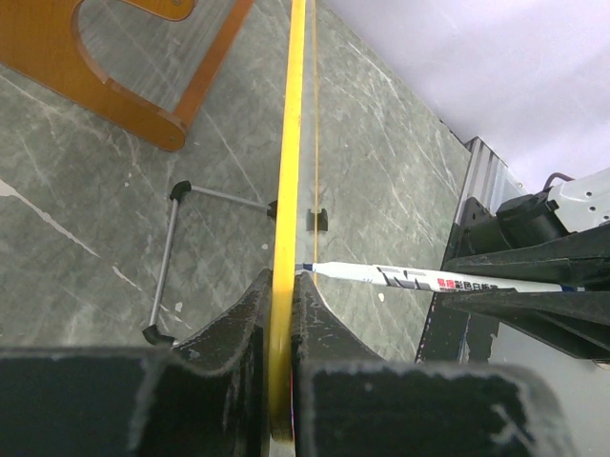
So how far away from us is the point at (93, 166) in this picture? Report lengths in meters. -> 0.360
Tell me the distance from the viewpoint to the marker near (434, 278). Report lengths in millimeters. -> 199
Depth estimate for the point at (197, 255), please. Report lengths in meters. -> 0.381
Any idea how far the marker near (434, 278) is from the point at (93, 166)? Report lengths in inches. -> 12.1
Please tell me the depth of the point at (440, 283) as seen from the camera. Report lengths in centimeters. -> 19.8
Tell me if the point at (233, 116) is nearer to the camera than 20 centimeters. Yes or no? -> no
